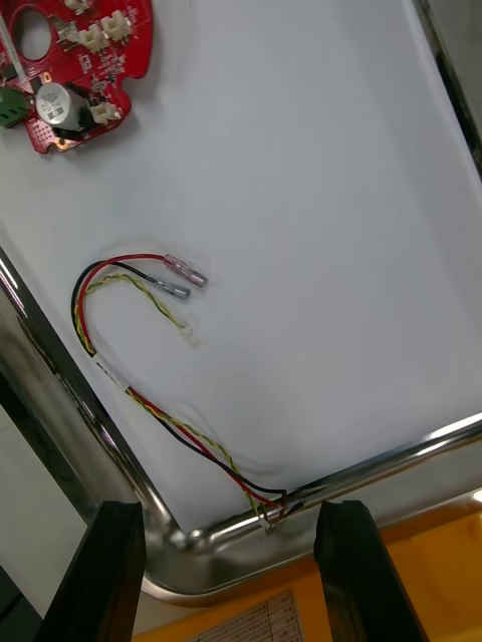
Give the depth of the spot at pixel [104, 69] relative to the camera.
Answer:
Approx. 6 inches
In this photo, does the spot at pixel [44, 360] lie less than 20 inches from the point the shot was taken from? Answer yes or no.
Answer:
Yes
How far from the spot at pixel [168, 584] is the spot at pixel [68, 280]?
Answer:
Approx. 7 inches
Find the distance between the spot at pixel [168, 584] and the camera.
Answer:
Approx. 8 inches
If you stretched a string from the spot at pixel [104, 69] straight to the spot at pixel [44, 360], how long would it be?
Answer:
Approx. 5 inches
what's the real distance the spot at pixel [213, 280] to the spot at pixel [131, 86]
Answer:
Approx. 4 inches
